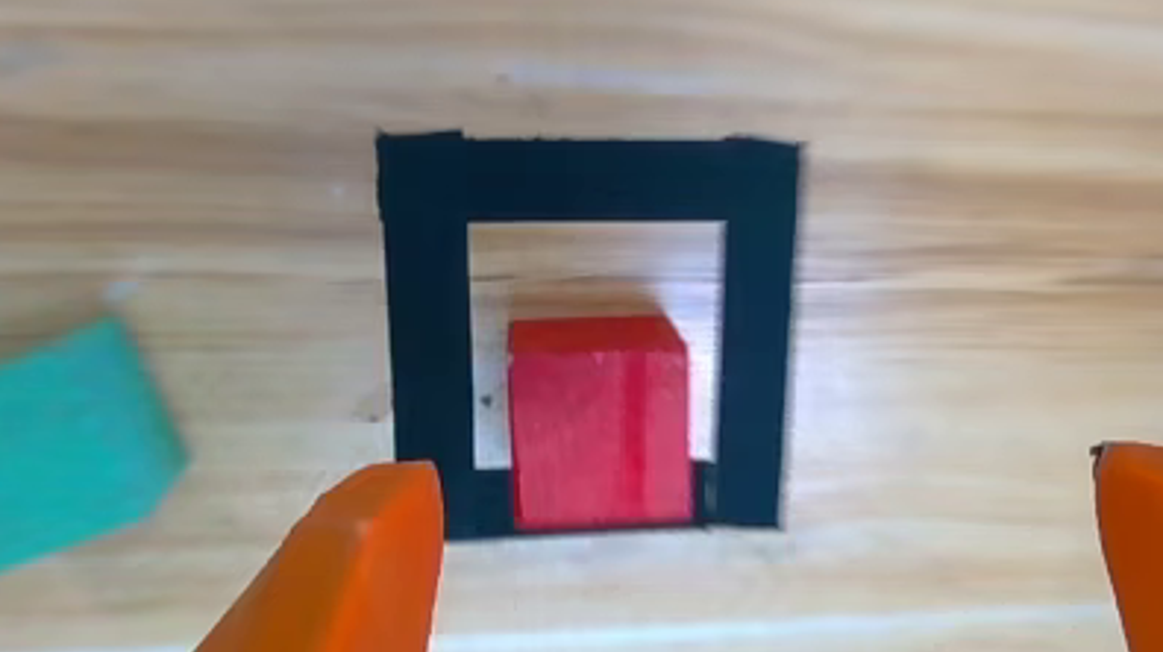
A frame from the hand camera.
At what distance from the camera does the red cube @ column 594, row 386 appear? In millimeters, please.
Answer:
250 mm
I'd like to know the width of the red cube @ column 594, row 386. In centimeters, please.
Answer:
3.8 cm
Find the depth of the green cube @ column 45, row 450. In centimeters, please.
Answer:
23.8 cm
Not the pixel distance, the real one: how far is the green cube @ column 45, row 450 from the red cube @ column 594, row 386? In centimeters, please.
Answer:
11.5 cm
